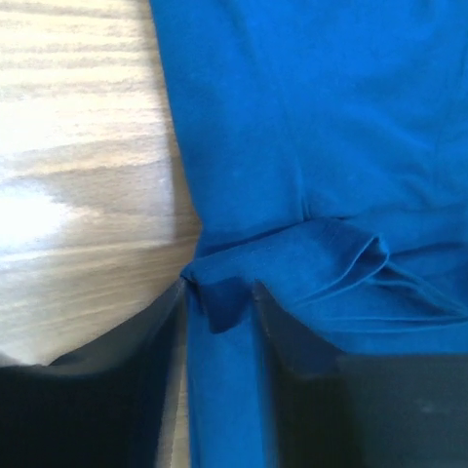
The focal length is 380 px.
(1) Is the cloth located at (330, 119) further left than the gripper is? True or false?
Solution: False.
(2) Along the gripper's forward direction, how far do the fingertips have left to the cloth?
Solution: 9.4 centimetres.
